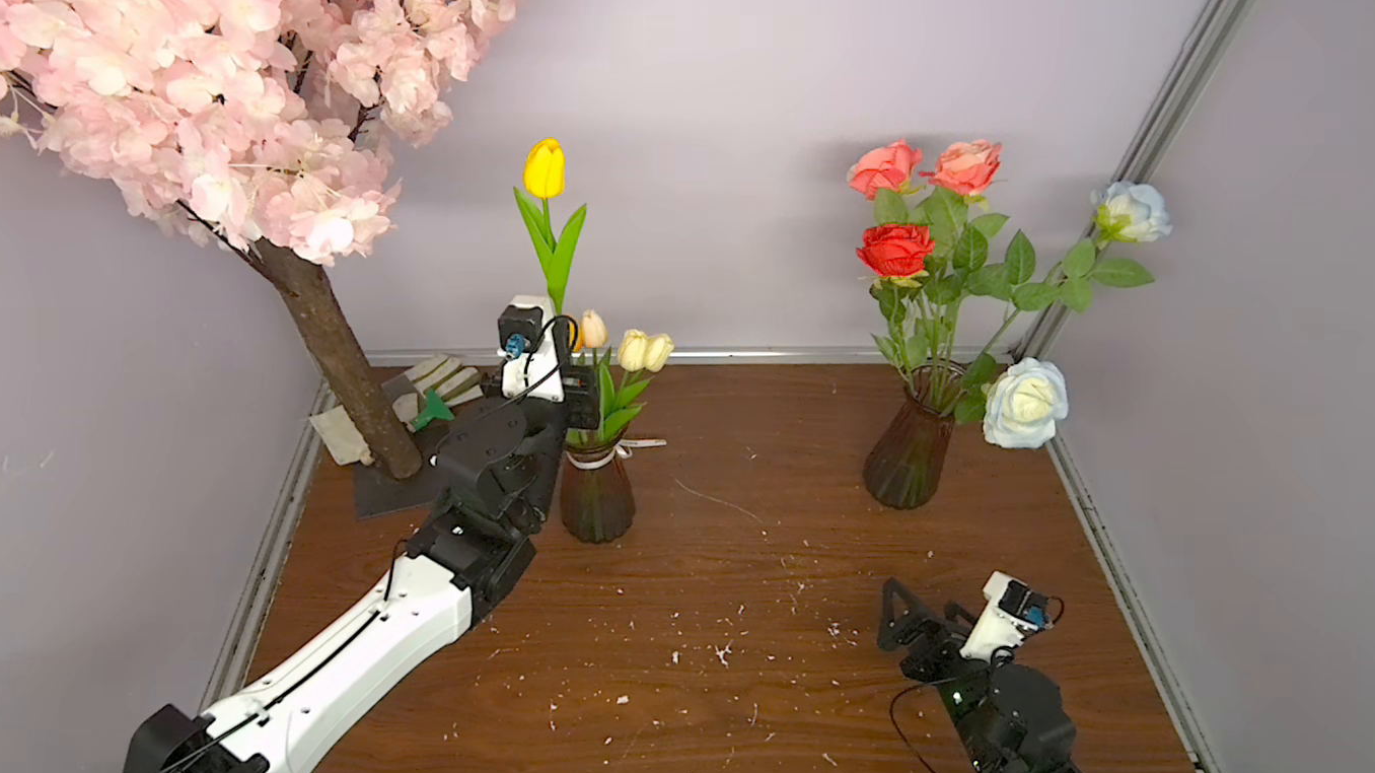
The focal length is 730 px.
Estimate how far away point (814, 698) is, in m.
0.873
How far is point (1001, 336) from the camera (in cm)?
88.7
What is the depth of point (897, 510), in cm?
103.8
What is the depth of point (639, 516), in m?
1.039
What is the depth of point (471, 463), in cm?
53.1
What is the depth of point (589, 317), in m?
0.850
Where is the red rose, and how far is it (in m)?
(895, 255), 0.792 m
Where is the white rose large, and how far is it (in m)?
(1020, 410), 0.706 m
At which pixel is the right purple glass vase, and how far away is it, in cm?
(907, 460), 97.5 cm
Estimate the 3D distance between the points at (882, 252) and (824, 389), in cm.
42.4
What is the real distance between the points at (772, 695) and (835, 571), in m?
0.193
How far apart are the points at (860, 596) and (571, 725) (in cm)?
40.2
